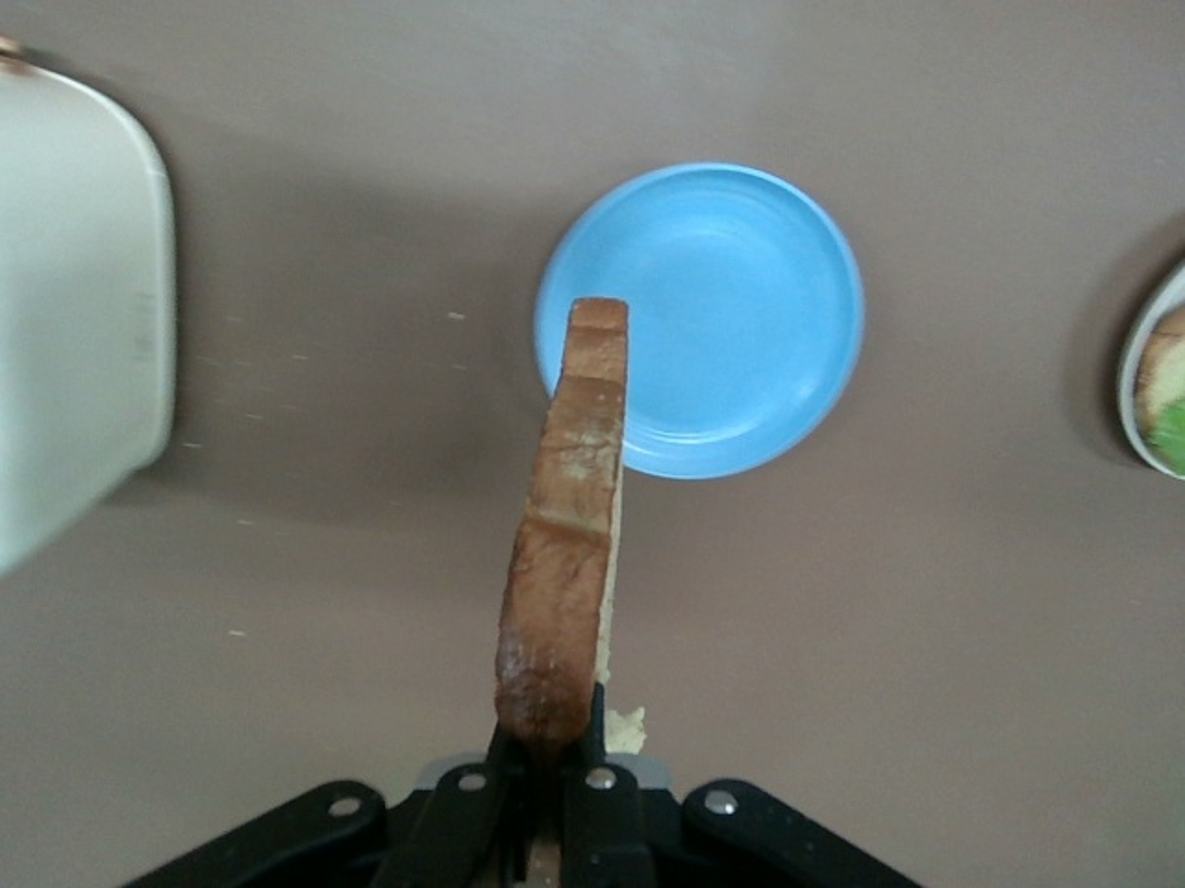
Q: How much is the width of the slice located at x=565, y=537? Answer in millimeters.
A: In reality, the slice located at x=565, y=537 is 18 mm wide.
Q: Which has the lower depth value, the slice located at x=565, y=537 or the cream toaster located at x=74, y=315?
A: Between the cream toaster located at x=74, y=315 and the slice located at x=565, y=537, the nearer to the camera turns out to be the slice.
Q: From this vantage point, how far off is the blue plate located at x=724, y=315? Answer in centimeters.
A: From where the picture was taken, the blue plate located at x=724, y=315 is about 45.5 cm away.
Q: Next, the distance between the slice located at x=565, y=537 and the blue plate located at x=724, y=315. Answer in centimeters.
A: As the crow flies, the slice located at x=565, y=537 to the blue plate located at x=724, y=315 is 35.2 cm.
